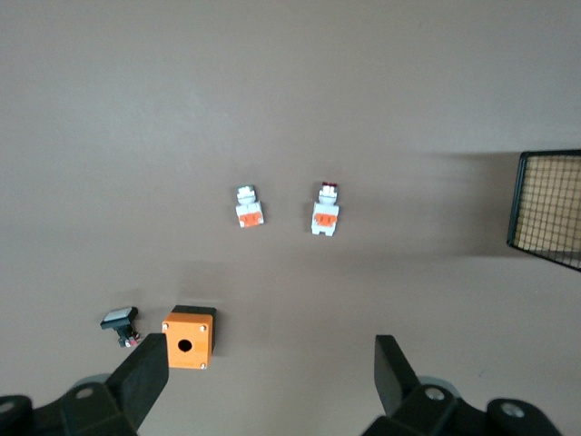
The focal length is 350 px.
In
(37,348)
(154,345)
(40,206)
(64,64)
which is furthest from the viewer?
(37,348)

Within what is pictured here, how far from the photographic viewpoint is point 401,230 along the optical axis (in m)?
0.585

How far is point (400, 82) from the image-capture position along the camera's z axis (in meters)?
0.544

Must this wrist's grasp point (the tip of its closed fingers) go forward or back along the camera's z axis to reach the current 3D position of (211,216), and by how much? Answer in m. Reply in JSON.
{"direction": "forward", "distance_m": 0.409}

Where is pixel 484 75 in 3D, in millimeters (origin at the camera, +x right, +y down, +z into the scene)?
(299, -228, 545)

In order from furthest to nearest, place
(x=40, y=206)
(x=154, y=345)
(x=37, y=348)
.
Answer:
(x=37, y=348) > (x=40, y=206) > (x=154, y=345)

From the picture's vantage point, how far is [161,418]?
24.98 inches

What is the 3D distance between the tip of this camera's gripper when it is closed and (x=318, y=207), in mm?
394

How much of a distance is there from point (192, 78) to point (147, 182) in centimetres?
17.6

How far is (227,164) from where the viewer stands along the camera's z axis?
0.560 meters

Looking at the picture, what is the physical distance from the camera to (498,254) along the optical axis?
1.956 feet

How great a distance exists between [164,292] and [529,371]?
66.7 cm

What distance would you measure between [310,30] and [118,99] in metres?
0.313

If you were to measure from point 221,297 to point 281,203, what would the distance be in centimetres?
19.2

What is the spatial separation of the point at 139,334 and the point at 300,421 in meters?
0.330

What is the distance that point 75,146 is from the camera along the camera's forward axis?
1.798ft

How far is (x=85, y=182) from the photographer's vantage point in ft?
1.830

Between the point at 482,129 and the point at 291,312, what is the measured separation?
434 mm

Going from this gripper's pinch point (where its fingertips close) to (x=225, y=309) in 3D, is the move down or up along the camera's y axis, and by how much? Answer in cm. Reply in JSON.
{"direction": "down", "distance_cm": 8.7}

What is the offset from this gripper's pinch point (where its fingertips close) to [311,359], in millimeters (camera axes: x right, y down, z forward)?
(43, 181, 458)

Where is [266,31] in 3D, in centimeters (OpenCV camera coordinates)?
(-4.1, -28.7, 52.7)

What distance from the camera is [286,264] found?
1.939 feet

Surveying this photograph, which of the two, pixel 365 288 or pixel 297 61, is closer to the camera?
pixel 297 61

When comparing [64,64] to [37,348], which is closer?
[64,64]

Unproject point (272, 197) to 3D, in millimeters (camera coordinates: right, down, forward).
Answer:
(-33, -39, 571)

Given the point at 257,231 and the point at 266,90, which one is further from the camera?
the point at 257,231

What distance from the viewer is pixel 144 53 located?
527 mm
